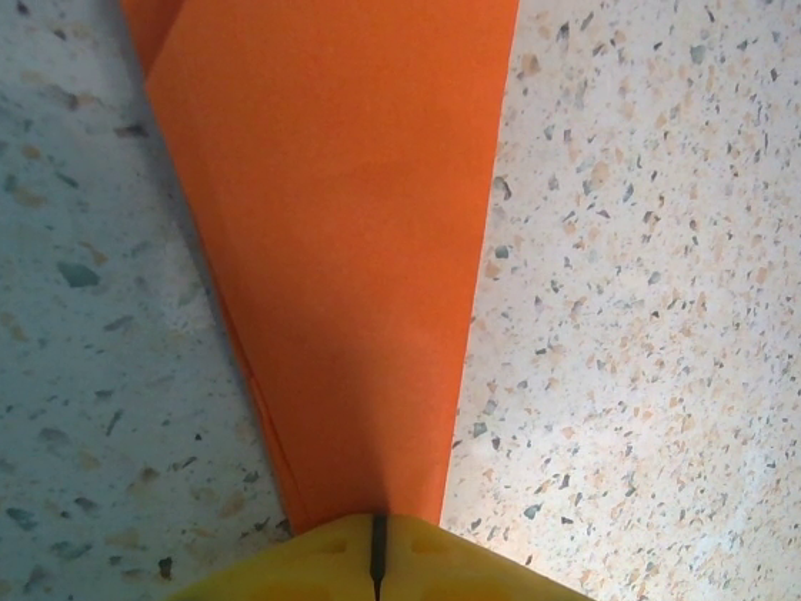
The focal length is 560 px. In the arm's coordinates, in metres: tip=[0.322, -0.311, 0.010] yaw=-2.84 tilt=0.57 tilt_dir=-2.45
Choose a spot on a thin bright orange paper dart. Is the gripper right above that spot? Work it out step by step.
Thin bright orange paper dart: pixel (343, 257)
Going straight down, the gripper lands at: (371, 538)
Gap right in the picture ≈ -0.007 m
Gap up in the picture ≈ 0.048 m
Picture right, in the arm's axes = (cos(yaw), sin(yaw)) = (cos(-2.84), sin(-2.84)) = (-0.955, -0.297)
Picture up, in the arm's axes = (-sin(yaw), cos(yaw)) = (0.297, -0.955)
Move = gap right × picture right + gap up × picture up = -0.007 × (-0.955, -0.297) + 0.048 × (0.297, -0.955) = (0.021, -0.044) m
Goal = tip + move = (0.322, -0.311) + (0.021, -0.044) = (0.343, -0.355) m
Distance to move = √(0.021² + (-0.044)²) = 0.049 m
Lined up (within 0.02 m)? 0.049 ≥ 0.02, so no
